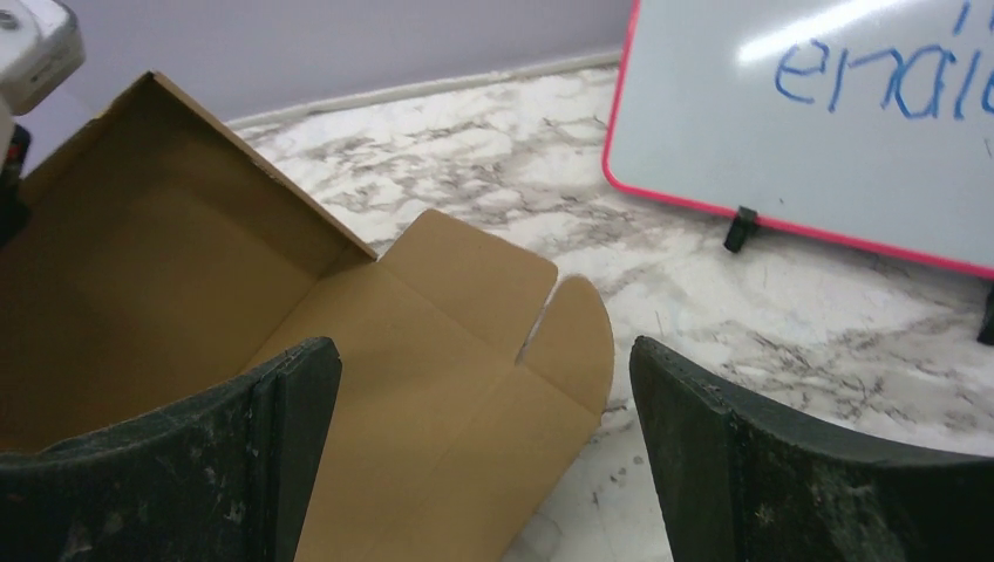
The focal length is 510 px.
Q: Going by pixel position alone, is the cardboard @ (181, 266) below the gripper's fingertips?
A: No.
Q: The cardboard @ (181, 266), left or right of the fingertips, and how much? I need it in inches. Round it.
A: 9 inches left, approximately.
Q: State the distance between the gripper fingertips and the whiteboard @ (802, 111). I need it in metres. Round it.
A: It's 0.31 metres.
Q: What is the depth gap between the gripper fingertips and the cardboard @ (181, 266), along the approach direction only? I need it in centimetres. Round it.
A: It's 16 centimetres.
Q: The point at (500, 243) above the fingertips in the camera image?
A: Yes.
